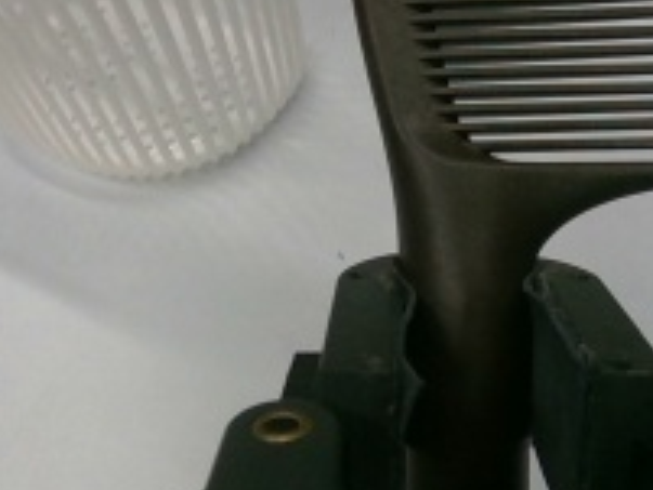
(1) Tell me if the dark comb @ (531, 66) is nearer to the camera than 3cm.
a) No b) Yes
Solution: a
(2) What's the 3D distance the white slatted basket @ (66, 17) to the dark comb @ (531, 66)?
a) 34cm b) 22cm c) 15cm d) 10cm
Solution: c
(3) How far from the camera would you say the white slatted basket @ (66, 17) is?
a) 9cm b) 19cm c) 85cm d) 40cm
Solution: b
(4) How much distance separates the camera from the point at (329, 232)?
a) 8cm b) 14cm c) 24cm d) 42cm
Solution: c
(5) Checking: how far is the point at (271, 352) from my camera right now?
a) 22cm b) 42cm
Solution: a
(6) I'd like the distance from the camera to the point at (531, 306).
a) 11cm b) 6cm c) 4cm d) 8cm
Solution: d
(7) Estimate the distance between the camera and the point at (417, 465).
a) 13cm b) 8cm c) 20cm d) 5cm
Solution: b
